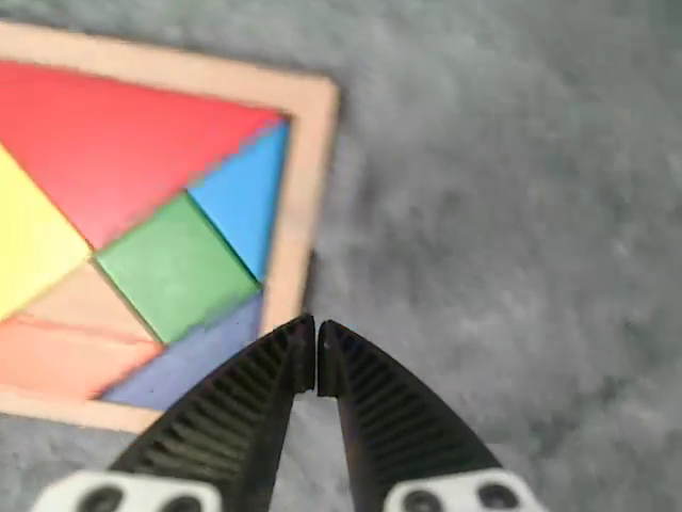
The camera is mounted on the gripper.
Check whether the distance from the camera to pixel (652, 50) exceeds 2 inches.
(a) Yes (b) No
a
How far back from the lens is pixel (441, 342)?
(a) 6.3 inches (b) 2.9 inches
a
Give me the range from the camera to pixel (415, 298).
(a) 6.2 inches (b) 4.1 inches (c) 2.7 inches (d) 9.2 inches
a
